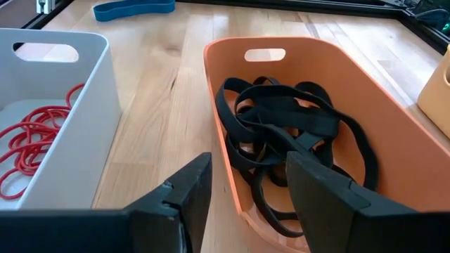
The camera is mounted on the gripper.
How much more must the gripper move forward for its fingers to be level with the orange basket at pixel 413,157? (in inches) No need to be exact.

2 in

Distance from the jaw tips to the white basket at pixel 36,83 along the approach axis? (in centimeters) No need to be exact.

15 cm

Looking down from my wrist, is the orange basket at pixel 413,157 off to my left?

no

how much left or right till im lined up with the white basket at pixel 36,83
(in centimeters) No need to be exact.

left 21 cm

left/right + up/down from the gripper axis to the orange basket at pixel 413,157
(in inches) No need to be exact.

right 5 in and down 1 in

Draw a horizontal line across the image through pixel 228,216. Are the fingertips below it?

no

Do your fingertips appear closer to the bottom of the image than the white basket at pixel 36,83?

yes

